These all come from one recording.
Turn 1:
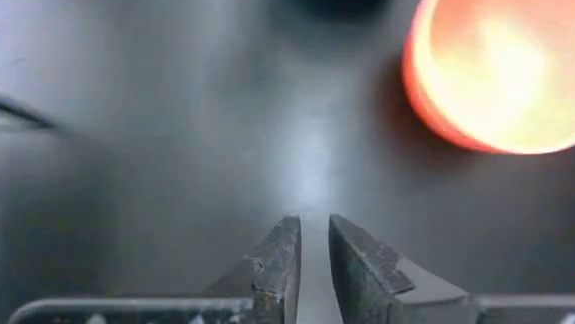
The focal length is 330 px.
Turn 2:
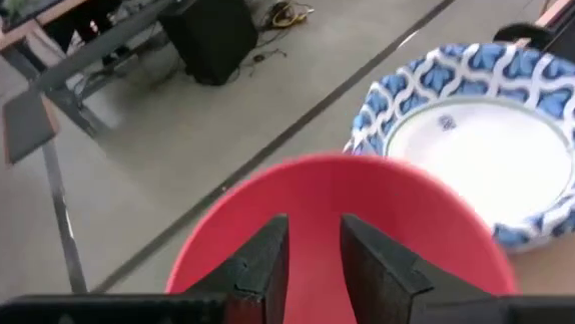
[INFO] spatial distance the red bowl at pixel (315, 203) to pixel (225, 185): 155.2 centimeters
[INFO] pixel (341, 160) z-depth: 18.1 centimeters
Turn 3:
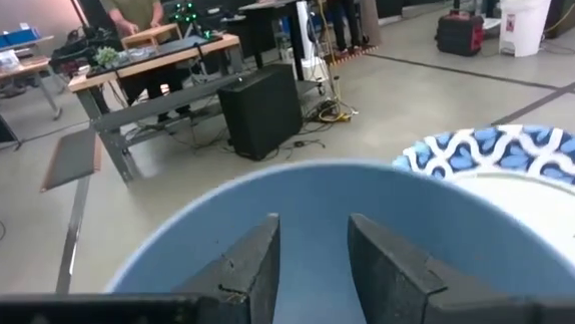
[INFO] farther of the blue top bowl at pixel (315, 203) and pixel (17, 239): pixel (17, 239)
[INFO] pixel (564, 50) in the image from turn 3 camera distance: 314.8 centimeters
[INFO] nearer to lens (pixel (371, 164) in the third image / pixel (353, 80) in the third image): pixel (371, 164) in the third image
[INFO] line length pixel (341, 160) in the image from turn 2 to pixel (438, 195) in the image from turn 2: 5.3 centimeters
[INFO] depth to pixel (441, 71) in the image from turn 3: 329.2 centimeters
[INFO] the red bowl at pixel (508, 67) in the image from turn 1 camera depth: 29.3 centimeters
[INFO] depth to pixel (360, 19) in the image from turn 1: 30.0 centimeters
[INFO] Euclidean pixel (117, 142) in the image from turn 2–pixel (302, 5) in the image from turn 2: 183.4 centimeters
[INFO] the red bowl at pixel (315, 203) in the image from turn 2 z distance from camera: 19.2 centimeters
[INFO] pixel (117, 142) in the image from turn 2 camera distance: 228.4 centimeters
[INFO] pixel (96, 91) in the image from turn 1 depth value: 26.8 centimeters
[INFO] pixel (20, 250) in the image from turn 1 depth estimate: 24.5 centimeters
